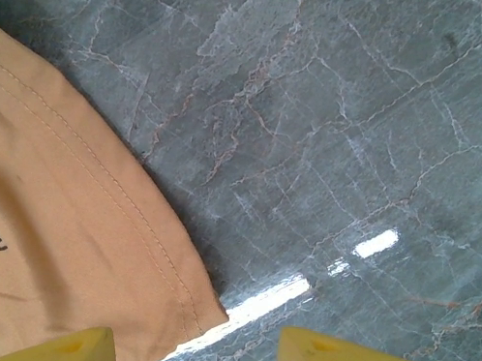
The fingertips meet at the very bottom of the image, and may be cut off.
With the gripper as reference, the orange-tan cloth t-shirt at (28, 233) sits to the left.
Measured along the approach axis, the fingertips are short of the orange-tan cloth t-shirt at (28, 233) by 0.069 meters.
